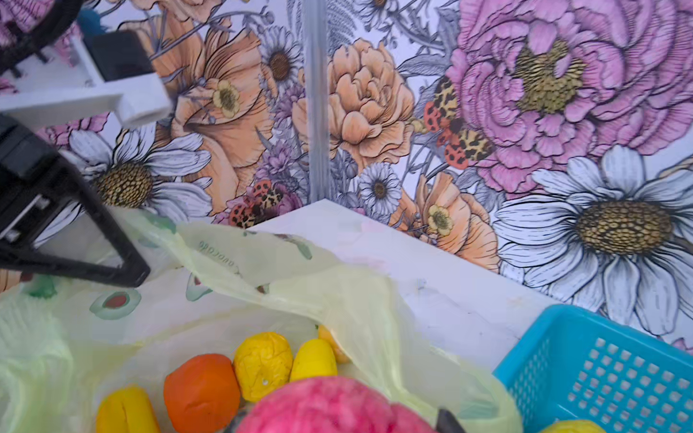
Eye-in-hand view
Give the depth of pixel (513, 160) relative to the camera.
Around 542 mm
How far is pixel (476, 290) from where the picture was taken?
Around 537 mm
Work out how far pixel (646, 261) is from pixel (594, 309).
Around 103 mm
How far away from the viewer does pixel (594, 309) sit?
Around 505 mm
